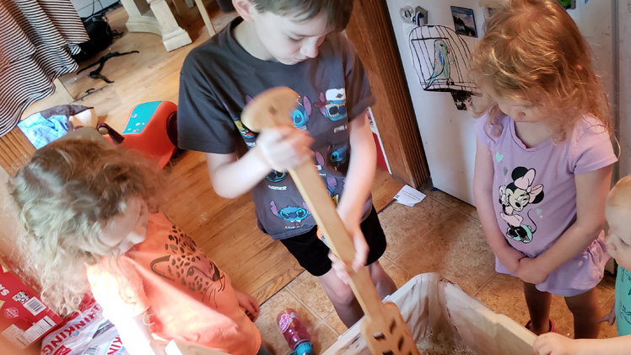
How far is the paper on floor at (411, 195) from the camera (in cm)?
176.3
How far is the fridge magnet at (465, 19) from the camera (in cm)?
115.5
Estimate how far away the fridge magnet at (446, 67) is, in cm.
130.3
